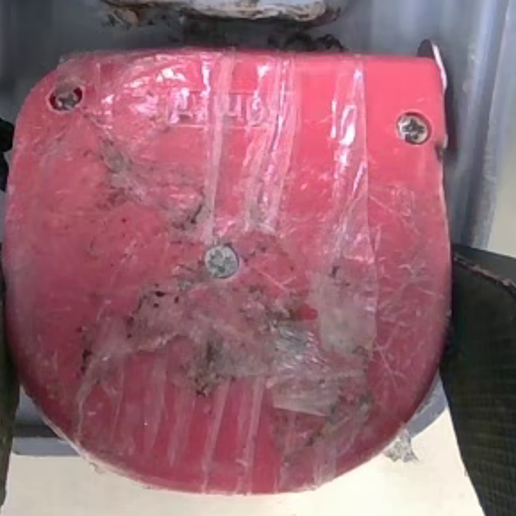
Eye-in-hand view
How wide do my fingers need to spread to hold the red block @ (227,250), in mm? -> 54 mm.
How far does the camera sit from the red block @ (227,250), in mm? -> 83 mm.
